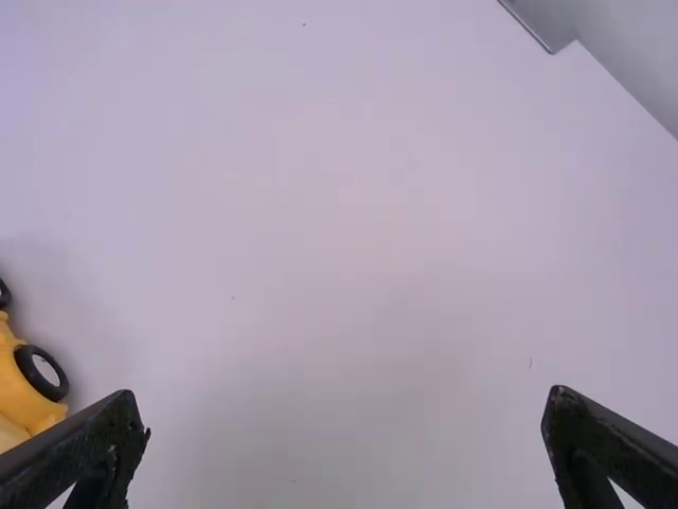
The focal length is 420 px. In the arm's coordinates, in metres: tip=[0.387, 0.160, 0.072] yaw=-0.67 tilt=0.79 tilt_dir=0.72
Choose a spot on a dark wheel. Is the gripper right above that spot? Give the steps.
Dark wheel: at (38, 366)
Where the gripper would land: (302, 405)
Gap right in the image ≈ -0.109 m
Gap up in the image ≈ 0.016 m
Image right, in the arm's axes = (cos(yaw), sin(yaw)) = (cos(-0.67), sin(-0.67)) = (0.784, -0.621)
Image up, in the arm's axes = (-sin(yaw), cos(yaw)) = (0.621, 0.784)
Move = gap right × image right + gap up × image up = -0.109 × (0.784, -0.621) + 0.016 × (0.621, 0.784) = (-0.076, 0.080) m
Target = tip + move = (0.387, 0.160) + (-0.076, 0.080) = (0.311, 0.240) m
Distance to move = √((-0.076)² + 0.080²) = 0.110 m
Lined up (within 0.02 m)? 0.110 ≥ 0.02, so no
